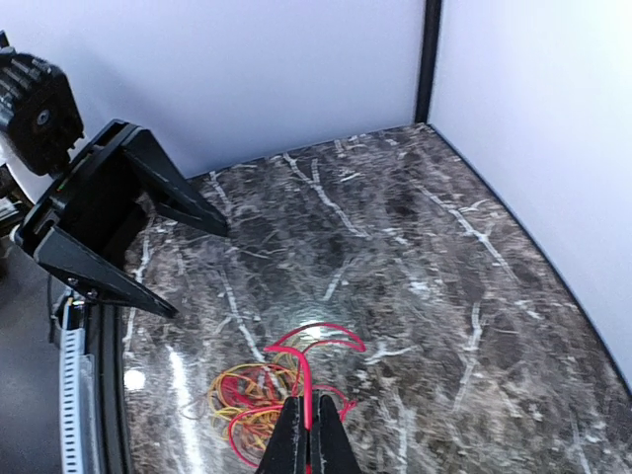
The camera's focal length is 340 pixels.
Relative to the camera, the spot at column 429, row 140 sits at a depth of 71.5 cm.
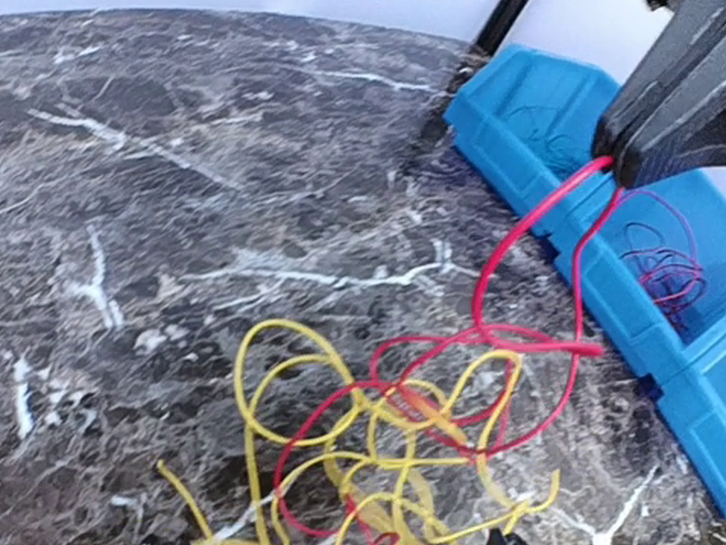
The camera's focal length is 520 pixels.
Relative to the camera, the spot at column 679, row 166 sits at a depth of 10.6 cm.
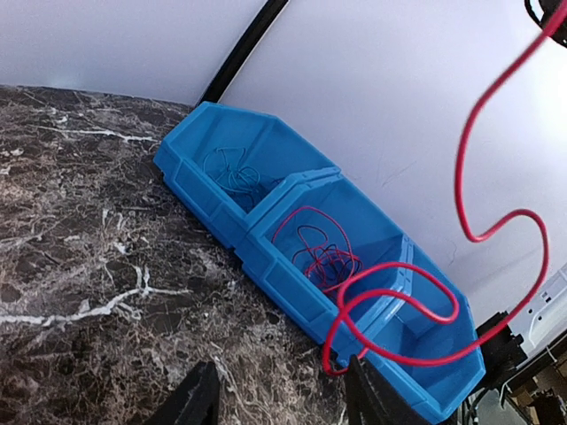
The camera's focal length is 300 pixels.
Relative to the camera, the spot at column 27, row 269 sits at a depth of 17.4 cm.
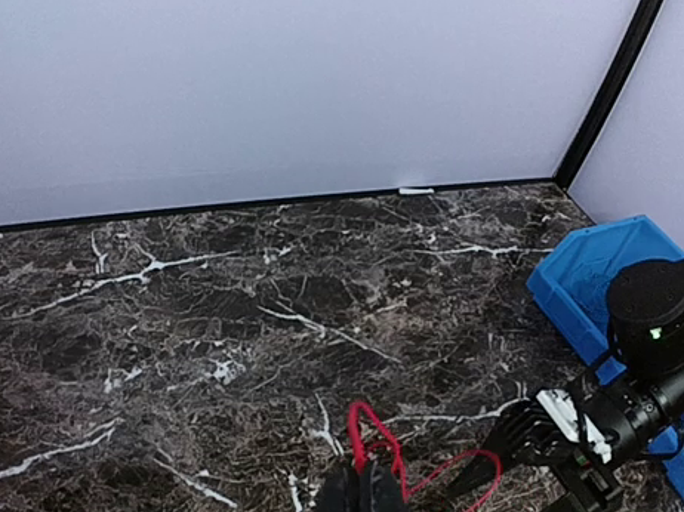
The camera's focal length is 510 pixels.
Relative to the camera, the spot at column 541, row 332 sits at a depth of 63.2 cm.
